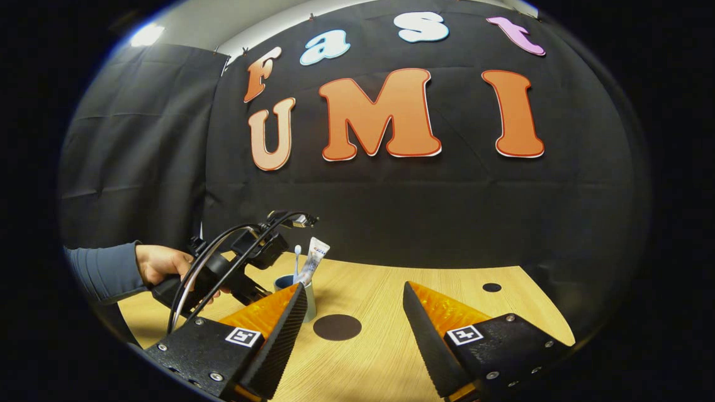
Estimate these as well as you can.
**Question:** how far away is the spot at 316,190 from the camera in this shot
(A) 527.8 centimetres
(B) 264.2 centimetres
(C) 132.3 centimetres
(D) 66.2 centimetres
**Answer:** (D) 66.2 centimetres

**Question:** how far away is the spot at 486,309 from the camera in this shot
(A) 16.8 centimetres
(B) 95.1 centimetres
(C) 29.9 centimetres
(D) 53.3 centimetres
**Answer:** (C) 29.9 centimetres

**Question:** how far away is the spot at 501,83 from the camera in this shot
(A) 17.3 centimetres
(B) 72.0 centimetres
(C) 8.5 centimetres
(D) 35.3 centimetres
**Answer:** (D) 35.3 centimetres

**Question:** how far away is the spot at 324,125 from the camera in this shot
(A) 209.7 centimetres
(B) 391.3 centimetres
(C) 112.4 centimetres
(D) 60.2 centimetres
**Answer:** (D) 60.2 centimetres

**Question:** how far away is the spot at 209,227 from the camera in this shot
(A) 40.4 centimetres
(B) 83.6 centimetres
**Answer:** (B) 83.6 centimetres

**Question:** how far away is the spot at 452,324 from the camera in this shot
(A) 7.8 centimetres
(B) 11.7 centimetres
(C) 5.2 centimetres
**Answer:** (A) 7.8 centimetres

